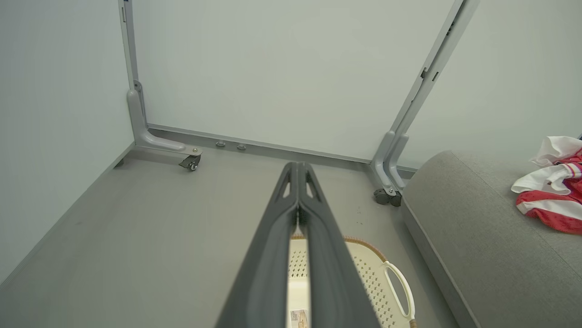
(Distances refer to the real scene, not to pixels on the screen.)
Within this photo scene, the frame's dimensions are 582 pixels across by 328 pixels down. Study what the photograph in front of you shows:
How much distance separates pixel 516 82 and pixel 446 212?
0.677 metres

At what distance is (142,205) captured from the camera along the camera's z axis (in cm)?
63.8

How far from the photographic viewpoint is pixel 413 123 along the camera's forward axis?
895mm

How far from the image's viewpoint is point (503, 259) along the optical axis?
434 millimetres

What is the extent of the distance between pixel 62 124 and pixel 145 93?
1.215ft

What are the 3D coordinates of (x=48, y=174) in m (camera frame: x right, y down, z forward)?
(-0.466, 0.021, 0.407)

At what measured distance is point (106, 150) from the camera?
1.893 feet

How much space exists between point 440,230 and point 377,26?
2.064ft

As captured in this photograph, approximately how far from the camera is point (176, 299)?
0.478 meters

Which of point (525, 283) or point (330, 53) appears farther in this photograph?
point (330, 53)

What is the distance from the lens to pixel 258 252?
0.065m

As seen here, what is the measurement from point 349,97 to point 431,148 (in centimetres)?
46.3

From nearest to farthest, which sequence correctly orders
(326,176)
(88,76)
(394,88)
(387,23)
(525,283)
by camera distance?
(525,283) → (88,76) → (387,23) → (394,88) → (326,176)

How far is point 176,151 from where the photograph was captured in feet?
2.435

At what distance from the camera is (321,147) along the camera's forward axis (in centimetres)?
93.1

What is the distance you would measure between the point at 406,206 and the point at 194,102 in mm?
805

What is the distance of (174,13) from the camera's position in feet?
2.032

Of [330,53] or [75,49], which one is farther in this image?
[330,53]

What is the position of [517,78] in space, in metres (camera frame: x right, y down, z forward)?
(0.865, -0.326, 0.801)

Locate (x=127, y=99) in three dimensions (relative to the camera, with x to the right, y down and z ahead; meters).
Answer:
(-0.470, -0.185, 0.624)

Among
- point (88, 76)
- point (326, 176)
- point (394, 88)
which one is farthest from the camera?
point (326, 176)

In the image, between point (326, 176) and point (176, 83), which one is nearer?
point (176, 83)

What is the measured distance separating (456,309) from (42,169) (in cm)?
93.2
